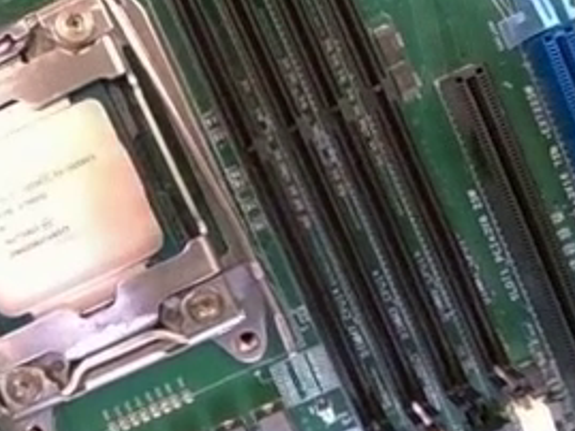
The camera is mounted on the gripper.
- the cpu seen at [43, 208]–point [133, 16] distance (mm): 48
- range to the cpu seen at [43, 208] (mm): 183
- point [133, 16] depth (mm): 190
